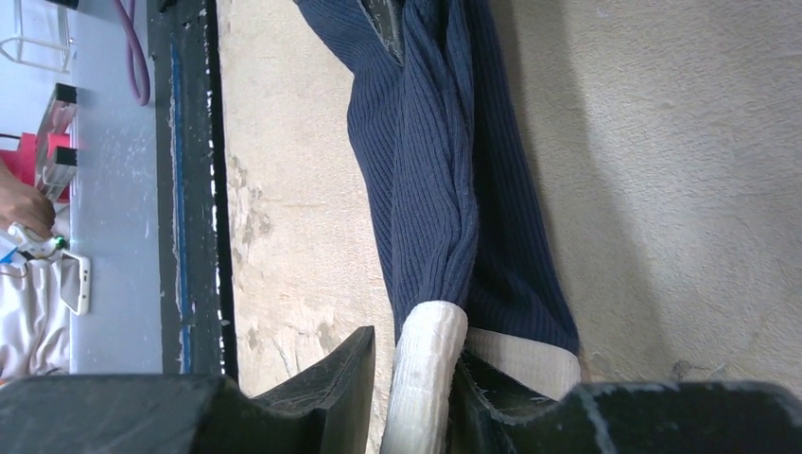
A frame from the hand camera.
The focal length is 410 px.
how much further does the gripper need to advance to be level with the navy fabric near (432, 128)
2.2 centimeters

